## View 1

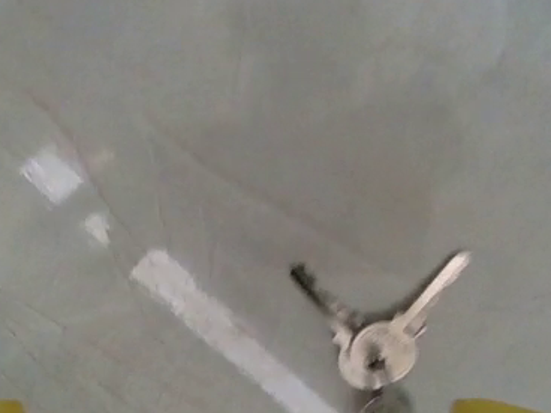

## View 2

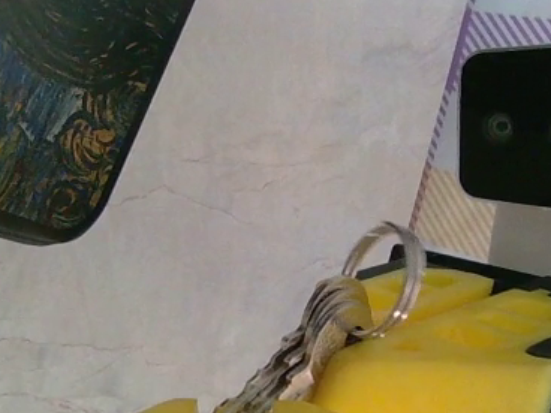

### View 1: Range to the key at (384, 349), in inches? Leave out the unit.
6.0

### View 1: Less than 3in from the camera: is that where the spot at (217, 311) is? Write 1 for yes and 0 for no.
0

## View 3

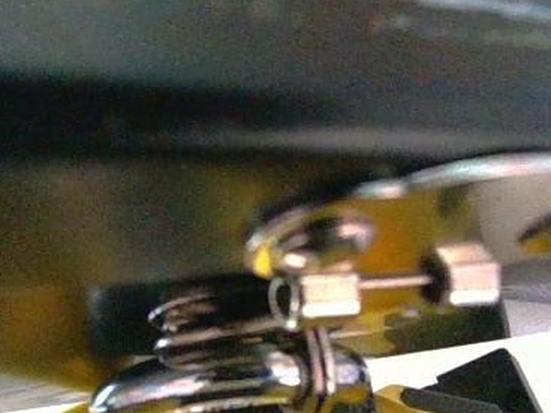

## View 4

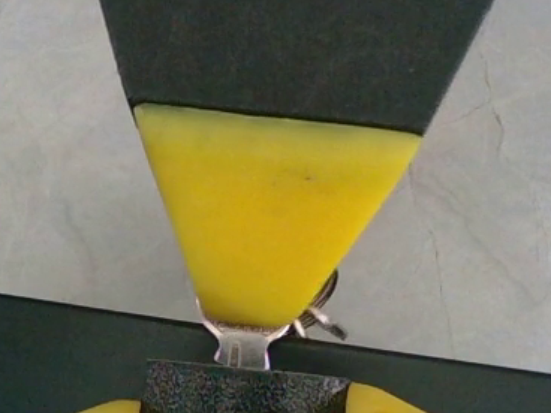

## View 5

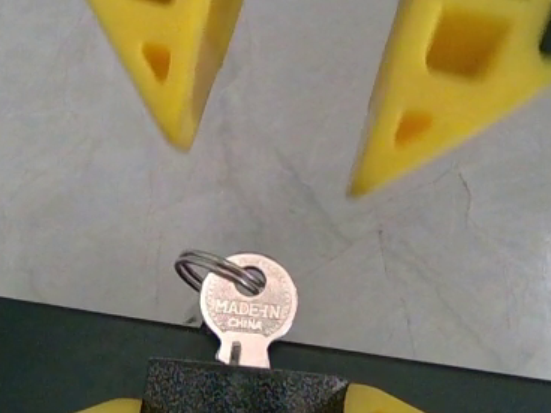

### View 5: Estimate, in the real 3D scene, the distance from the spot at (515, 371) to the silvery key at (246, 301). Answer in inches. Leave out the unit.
8.8

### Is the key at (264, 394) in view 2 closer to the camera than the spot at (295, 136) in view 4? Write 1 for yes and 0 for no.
0

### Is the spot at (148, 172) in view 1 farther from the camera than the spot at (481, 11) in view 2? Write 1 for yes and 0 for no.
0

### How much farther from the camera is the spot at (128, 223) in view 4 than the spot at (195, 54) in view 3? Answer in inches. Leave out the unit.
9.8

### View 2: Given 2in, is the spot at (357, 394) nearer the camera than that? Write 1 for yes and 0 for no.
0

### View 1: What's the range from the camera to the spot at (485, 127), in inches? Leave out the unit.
5.4

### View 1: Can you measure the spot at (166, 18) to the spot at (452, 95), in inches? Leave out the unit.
2.7

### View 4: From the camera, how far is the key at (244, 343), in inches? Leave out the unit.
3.7

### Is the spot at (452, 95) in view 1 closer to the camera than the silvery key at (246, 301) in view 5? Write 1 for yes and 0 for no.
0

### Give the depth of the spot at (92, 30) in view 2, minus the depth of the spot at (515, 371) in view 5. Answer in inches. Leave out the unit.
-6.5

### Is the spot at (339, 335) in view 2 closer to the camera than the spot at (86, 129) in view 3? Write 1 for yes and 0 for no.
0

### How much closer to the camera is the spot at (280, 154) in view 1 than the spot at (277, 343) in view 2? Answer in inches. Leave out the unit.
11.7

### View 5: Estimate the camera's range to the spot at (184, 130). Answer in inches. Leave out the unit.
4.1

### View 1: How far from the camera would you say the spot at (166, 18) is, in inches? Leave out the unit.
5.2

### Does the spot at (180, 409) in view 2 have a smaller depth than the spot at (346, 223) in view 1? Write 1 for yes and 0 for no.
1

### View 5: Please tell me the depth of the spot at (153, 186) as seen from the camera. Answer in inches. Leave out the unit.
11.9

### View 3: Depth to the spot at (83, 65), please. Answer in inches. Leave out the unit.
1.4

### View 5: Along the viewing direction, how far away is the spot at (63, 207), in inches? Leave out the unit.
11.5

